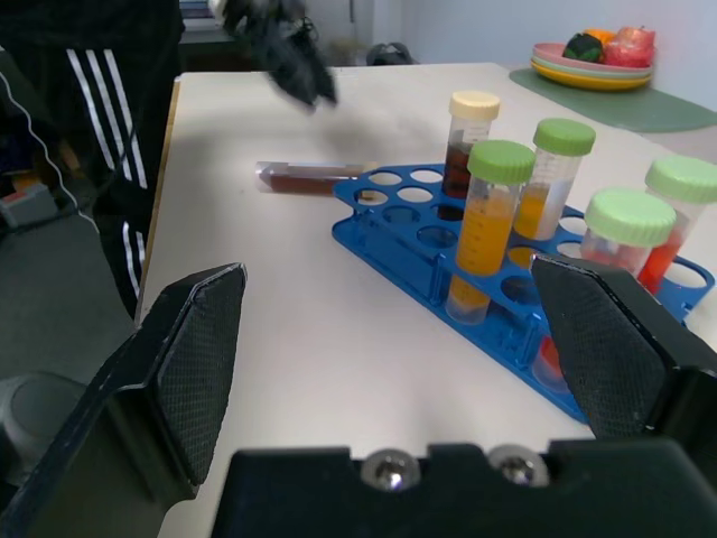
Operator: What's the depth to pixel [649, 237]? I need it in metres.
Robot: Looks like 0.188 metres.
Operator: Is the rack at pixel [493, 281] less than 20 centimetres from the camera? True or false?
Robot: false
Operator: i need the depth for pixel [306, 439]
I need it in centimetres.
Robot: That's 22.8 centimetres.
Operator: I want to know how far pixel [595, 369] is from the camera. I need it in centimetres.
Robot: Looks like 7.8 centimetres.
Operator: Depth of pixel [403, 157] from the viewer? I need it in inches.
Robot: 19.7 inches, roughly.
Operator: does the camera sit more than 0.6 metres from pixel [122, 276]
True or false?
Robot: true
